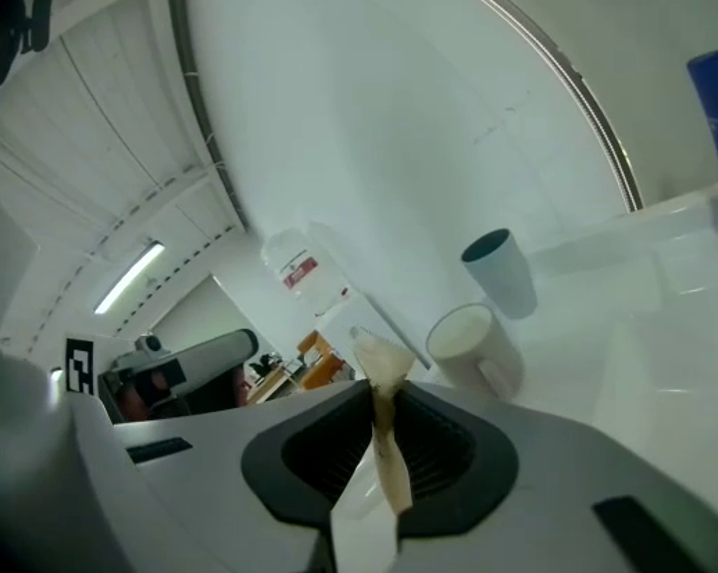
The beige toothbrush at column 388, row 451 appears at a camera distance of 100 mm.
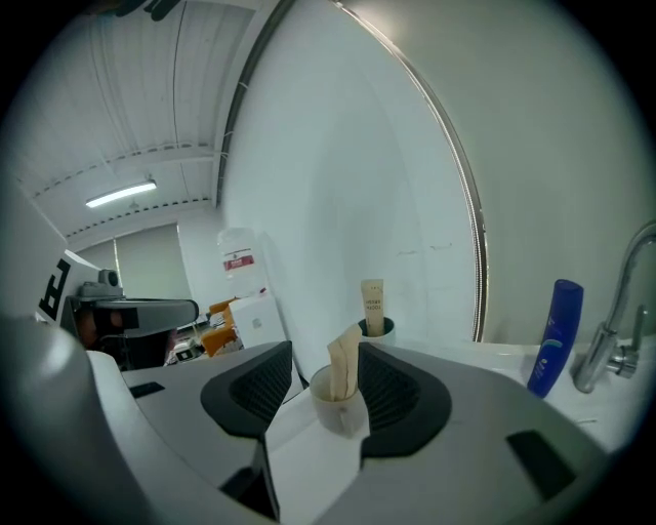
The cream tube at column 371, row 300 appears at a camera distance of 301 mm.
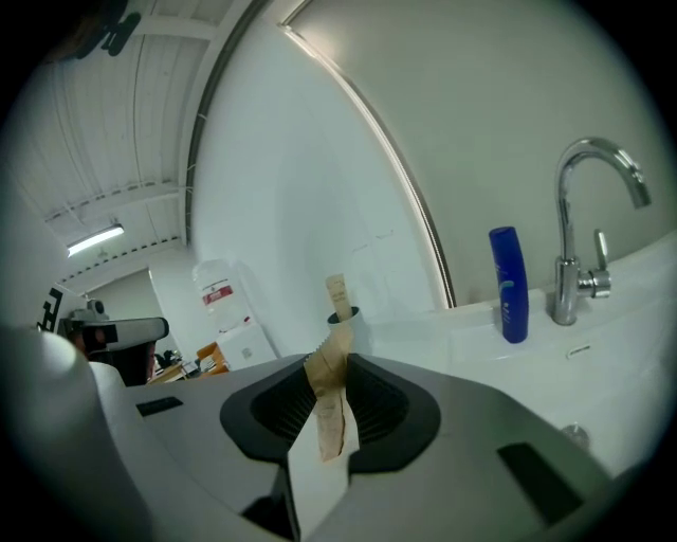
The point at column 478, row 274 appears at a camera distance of 337 mm.
